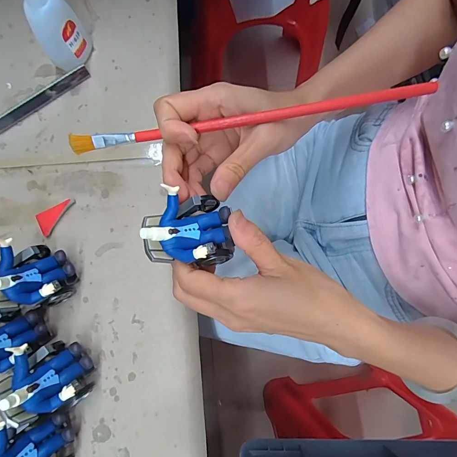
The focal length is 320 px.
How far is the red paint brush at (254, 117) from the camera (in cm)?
22.6
